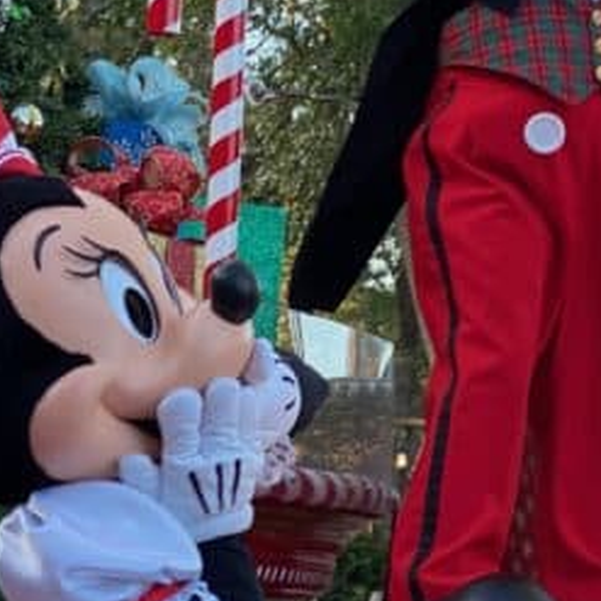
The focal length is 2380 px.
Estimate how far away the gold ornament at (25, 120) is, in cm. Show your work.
Opposite edges: (27, 102), (27, 144)
Real size ~ 7.9 cm
Apparent size = 144 - 102 = 42 px
Depth = focal length * real size / apparent size = 2380 * 7.9 / 42 = 447.7 cm
